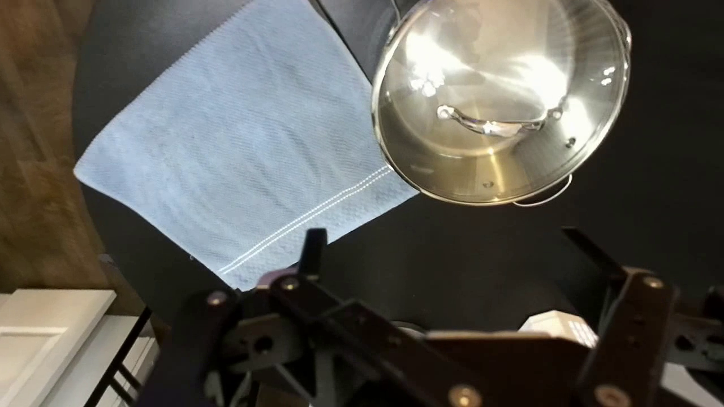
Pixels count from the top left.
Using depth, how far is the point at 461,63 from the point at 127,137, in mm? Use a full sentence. The point at 461,63 and the point at 127,137 sit about 463 mm from each other.
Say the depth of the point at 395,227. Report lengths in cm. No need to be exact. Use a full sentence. Seen from the camera, the point at 395,227 lies at a depth of 66 cm.
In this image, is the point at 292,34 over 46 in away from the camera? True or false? False.
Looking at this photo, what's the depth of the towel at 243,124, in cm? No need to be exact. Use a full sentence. Seen from the camera, the towel at 243,124 lies at a depth of 57 cm.
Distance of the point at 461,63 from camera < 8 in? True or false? False.
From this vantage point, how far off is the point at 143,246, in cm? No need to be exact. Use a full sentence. The distance from the camera to the point at 143,246 is 70 cm.
